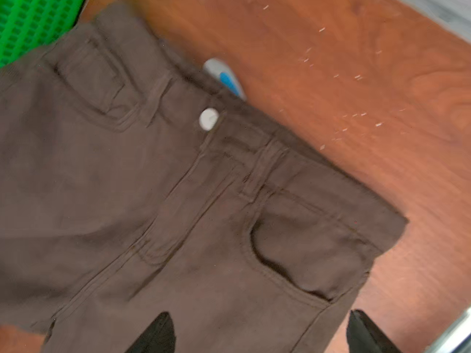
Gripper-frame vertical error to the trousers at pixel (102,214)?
4.8 cm down

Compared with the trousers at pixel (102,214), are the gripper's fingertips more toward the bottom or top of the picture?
bottom

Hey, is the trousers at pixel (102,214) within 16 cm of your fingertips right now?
nope

